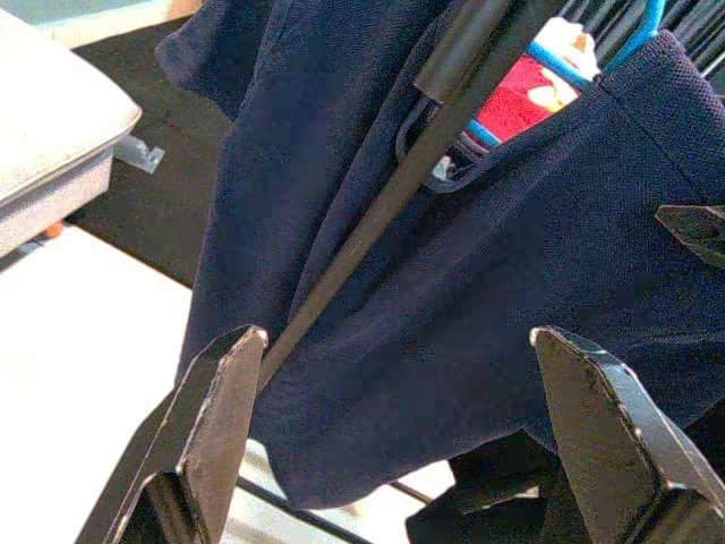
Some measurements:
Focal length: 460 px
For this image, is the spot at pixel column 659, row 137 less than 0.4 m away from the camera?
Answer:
yes
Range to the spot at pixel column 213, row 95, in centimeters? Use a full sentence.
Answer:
From the viewpoint of this photo, the spot at pixel column 213, row 95 is 34.9 cm away.
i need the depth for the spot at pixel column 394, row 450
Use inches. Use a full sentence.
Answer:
From the lens, the spot at pixel column 394, row 450 is about 16.4 in away.
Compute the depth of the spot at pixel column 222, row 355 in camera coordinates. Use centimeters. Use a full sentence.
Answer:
In camera coordinates, the spot at pixel column 222, row 355 has a depth of 8.8 cm.
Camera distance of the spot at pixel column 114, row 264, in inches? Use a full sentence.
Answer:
From the lens, the spot at pixel column 114, row 264 is about 35.6 in away.
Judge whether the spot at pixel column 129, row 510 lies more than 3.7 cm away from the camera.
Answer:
yes
